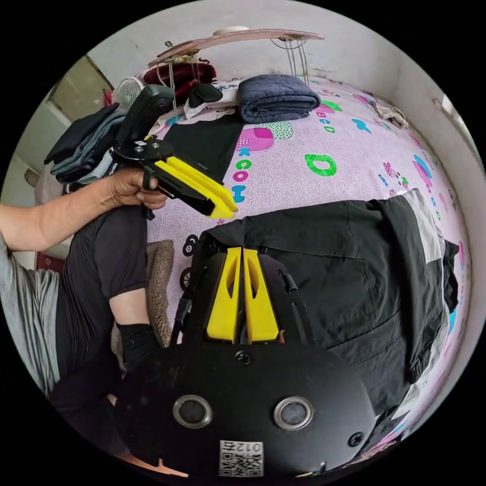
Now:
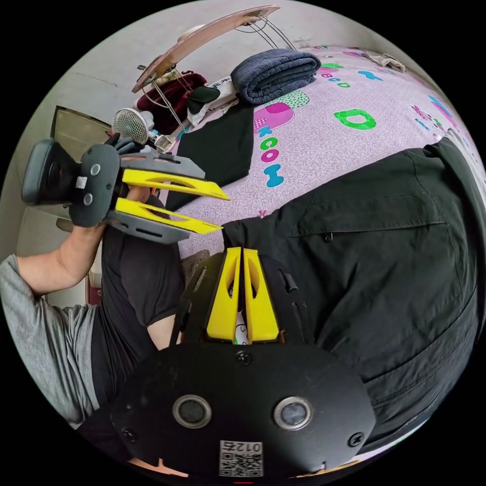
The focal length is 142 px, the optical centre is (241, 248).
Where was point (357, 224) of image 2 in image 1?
[286, 245]
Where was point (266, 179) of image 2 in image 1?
[231, 195]
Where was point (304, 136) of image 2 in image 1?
[272, 168]
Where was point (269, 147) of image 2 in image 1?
[242, 168]
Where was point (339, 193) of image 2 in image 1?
[280, 221]
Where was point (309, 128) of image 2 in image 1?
[279, 162]
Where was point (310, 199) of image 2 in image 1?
[258, 220]
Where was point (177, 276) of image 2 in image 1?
[143, 257]
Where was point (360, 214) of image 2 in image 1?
[291, 239]
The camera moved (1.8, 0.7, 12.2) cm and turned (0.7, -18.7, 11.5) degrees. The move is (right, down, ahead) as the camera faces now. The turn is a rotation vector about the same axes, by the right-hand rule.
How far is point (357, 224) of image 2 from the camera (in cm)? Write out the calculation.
Same point in image 1: (286, 245)
Lens distortion: too large to triangulate
Depth by eye: about 25.1 cm
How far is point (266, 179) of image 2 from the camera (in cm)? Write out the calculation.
Same point in image 1: (231, 195)
Lens distortion: too large to triangulate
Depth by eye: about 41.4 cm
